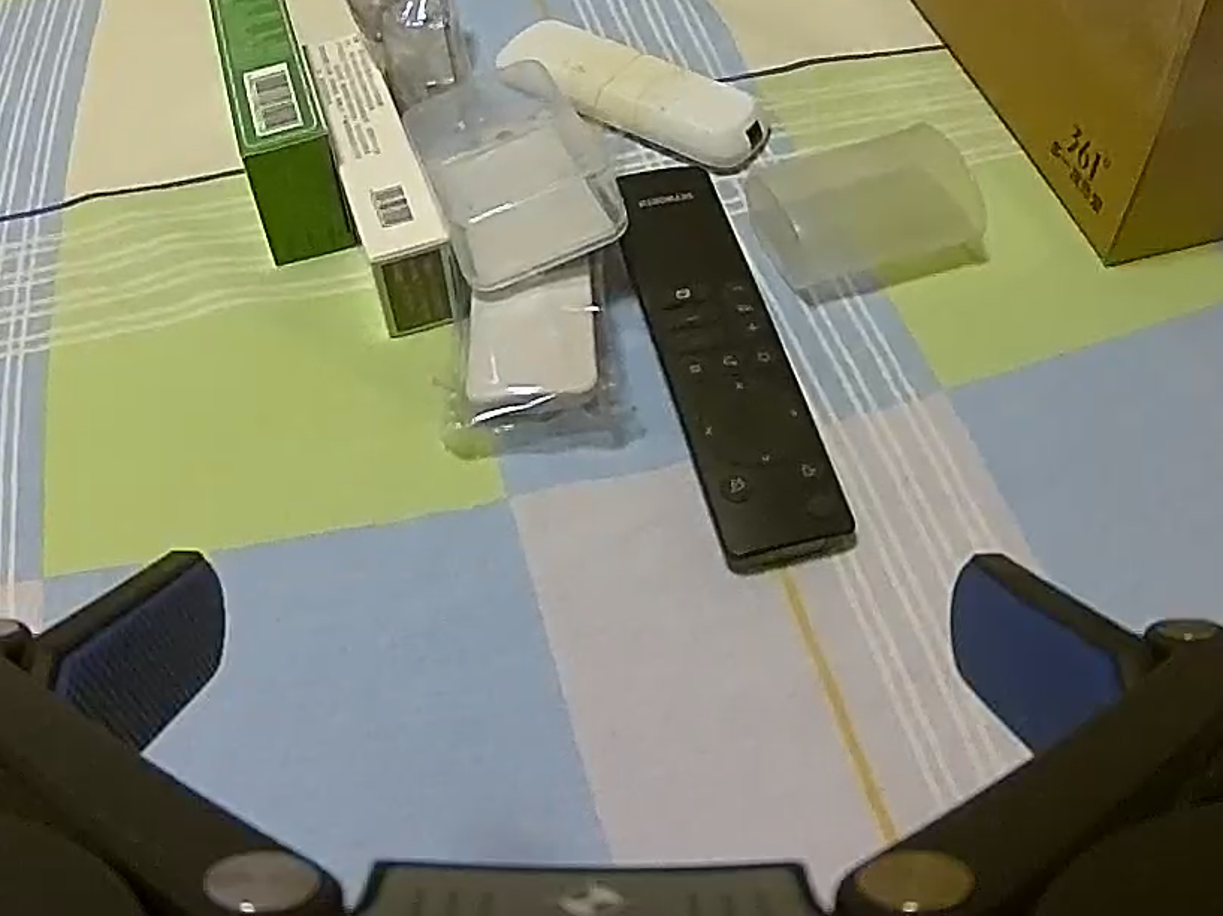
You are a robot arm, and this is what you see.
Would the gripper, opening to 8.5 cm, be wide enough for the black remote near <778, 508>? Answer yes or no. Yes
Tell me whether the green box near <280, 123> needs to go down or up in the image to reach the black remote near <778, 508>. down
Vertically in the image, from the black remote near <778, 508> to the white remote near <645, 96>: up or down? up
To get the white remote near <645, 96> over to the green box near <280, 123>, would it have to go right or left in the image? left
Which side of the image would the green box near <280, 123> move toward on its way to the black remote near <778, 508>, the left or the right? right
